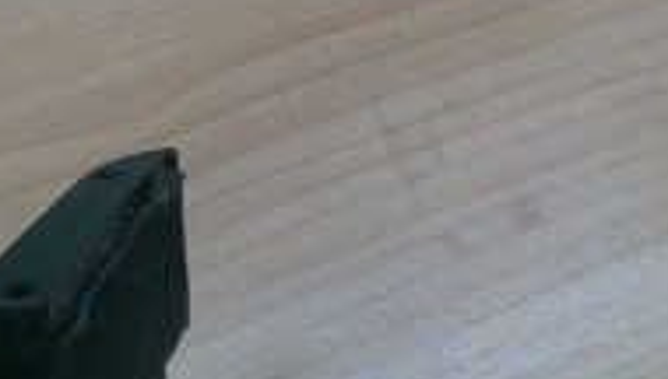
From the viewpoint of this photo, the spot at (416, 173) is 171 mm away.
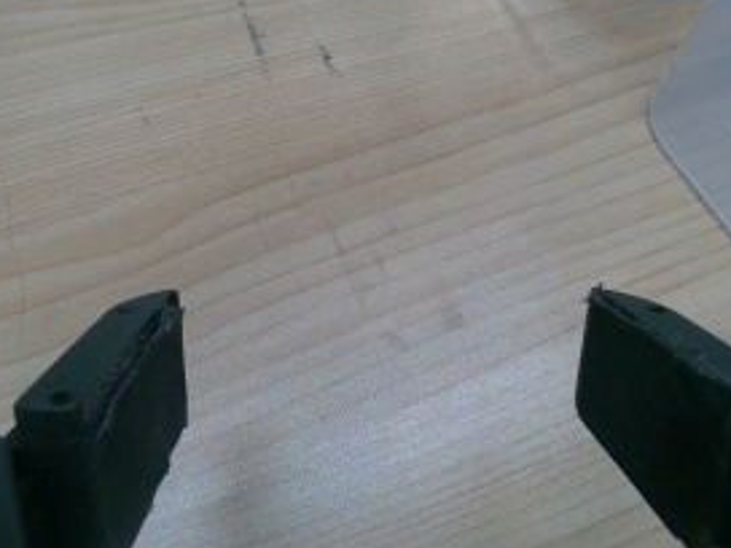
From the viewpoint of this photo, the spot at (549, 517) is 138 mm away.
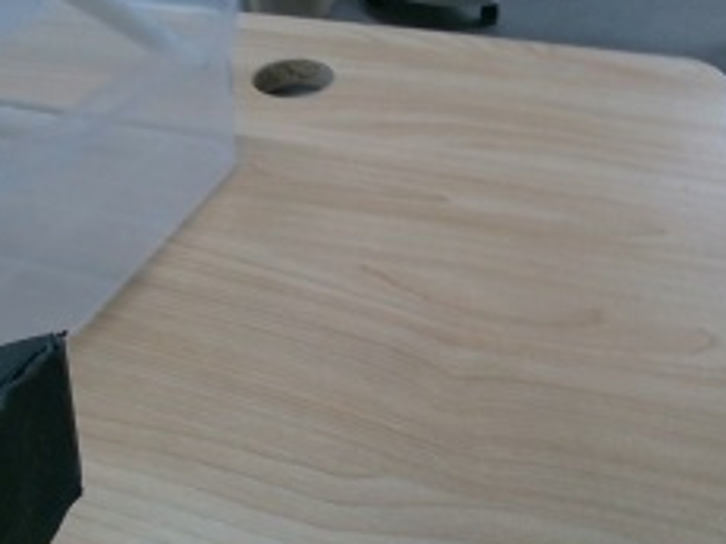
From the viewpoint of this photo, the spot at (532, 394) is 249 mm away.
